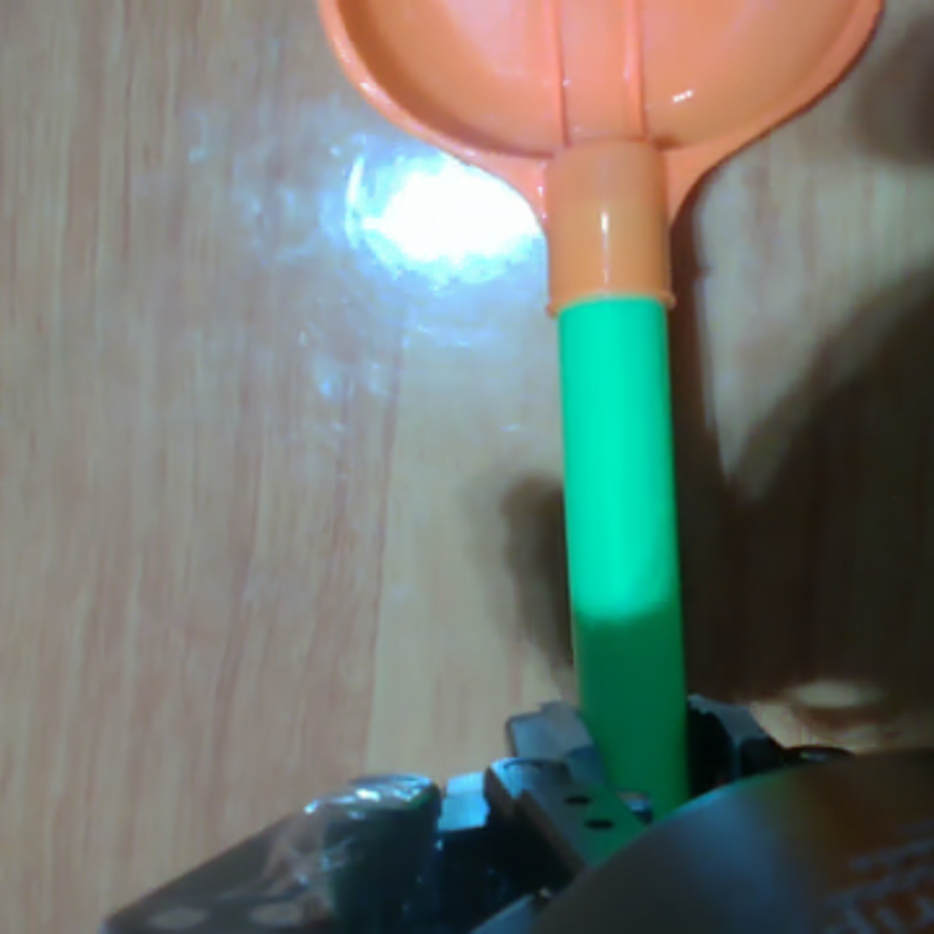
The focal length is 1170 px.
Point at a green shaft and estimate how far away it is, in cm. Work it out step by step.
Location: (610, 328)
Endpoints: (610, 298), (636, 791)
Size in the image = √((636 − 610)² + (791 − 298)²) = 494 px
True size ≈ 7.6 cm
Depth = focal length × true size ÷ size in the image = 1170 × 7.6 ÷ 494 = 18.0 cm
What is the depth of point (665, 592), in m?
0.180
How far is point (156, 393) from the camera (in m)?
0.272
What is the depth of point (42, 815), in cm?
30.5
